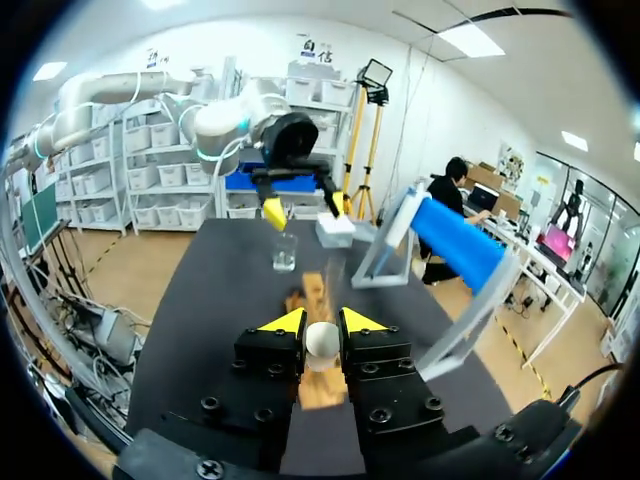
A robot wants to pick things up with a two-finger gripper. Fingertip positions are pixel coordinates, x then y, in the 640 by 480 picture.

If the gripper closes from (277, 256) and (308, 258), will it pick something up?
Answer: No

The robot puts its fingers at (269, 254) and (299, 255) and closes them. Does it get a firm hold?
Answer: Yes

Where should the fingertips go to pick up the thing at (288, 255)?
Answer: [[269, 249], [300, 250]]

